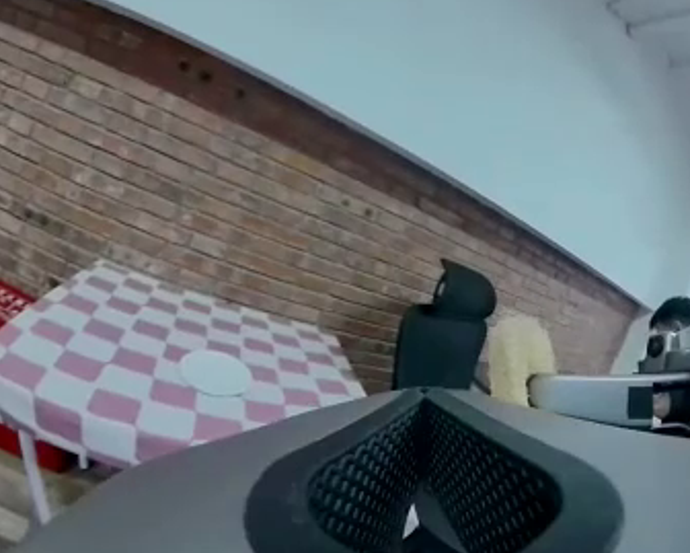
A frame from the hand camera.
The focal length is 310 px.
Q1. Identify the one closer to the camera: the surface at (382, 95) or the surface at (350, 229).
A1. The surface at (382, 95)

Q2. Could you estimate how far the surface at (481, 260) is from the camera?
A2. Approx. 1.25 metres

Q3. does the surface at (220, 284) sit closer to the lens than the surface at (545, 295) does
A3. Yep

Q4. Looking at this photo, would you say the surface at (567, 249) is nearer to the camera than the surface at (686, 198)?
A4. Yep

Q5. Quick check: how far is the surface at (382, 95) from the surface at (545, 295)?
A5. Approx. 1.32 metres

